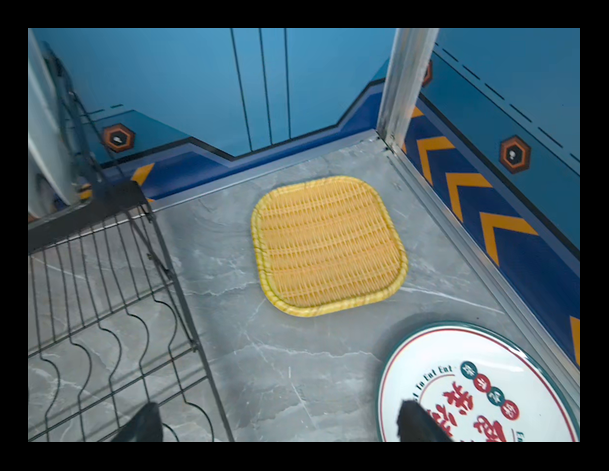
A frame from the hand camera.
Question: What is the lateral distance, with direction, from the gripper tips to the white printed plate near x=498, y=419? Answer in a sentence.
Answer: The lateral move that lines the hand up with the white printed plate near x=498, y=419 is 23.2 cm to the right.

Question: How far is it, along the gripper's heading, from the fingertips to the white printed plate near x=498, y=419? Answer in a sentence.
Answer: The forward offset of the white printed plate near x=498, y=419 from the gripper's fingertips along the tool axis is 17.2 cm.

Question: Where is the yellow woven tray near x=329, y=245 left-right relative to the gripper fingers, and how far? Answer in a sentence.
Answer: The side-to-side move that centers the gripper on the yellow woven tray near x=329, y=245 is 6.6 cm to the right.

